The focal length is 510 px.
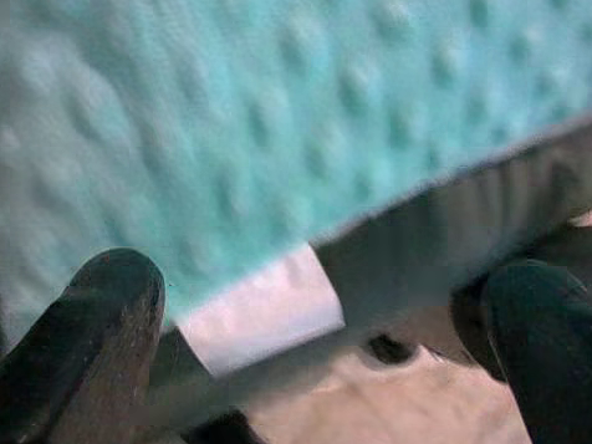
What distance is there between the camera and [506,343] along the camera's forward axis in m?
0.094

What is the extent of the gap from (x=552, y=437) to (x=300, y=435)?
2.106 ft

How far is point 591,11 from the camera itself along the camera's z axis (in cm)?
16.8

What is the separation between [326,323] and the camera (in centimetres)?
19.0

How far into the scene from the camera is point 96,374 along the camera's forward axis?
65 mm

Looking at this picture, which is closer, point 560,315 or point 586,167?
point 560,315

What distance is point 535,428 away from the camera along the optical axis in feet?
0.270

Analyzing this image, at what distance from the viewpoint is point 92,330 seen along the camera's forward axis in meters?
0.068

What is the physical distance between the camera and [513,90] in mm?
167

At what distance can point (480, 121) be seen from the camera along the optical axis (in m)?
0.167

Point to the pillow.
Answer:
[265,97]

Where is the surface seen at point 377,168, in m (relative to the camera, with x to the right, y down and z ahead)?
(0.024, -0.016, 0.152)

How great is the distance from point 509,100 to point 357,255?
0.074 metres

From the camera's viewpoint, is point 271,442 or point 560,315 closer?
point 560,315

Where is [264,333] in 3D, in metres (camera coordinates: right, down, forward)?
(-0.011, 0.039, 0.172)

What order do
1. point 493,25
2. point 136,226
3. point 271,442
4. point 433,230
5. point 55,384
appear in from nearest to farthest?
point 55,384 < point 136,226 < point 493,25 < point 433,230 < point 271,442

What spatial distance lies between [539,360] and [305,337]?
0.114 m
